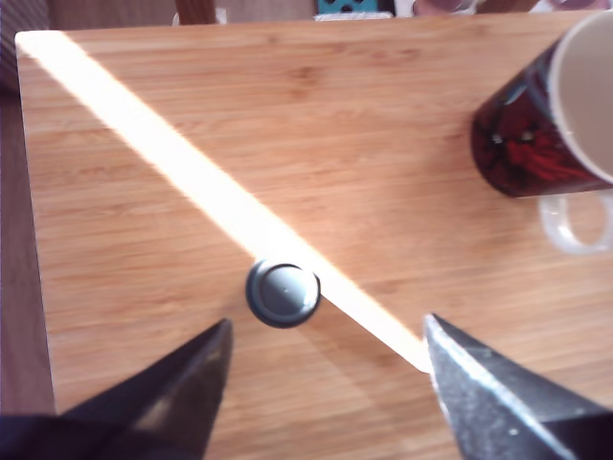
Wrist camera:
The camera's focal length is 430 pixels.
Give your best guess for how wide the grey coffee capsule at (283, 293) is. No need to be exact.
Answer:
4 cm.
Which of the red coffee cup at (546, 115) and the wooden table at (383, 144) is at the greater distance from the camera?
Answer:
The wooden table.
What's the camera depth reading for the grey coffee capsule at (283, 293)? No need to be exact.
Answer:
20 cm.
